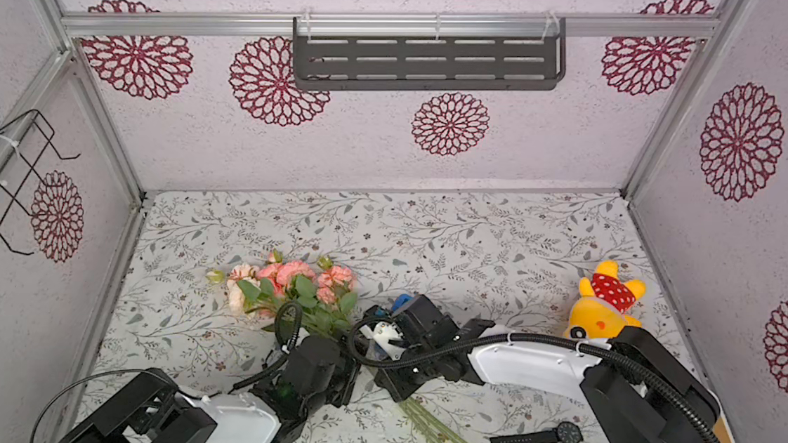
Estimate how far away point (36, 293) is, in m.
0.918
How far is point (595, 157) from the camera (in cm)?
121.6
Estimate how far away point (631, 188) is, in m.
1.257
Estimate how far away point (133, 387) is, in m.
0.500
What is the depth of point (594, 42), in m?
0.998
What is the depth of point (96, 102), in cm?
105.3
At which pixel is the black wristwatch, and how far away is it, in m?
(567, 433), 0.872 m
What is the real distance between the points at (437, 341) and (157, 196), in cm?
81.9
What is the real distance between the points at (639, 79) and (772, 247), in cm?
41.0
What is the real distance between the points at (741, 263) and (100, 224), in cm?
127.7
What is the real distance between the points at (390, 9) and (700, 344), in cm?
88.4
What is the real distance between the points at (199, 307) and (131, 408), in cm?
56.1
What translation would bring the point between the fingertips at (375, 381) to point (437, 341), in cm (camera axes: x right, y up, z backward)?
8.3, 10.3, 17.6
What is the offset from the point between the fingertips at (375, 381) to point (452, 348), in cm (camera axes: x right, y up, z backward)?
9.5, 10.4, 22.8
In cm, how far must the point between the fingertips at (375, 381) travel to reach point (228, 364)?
27.4
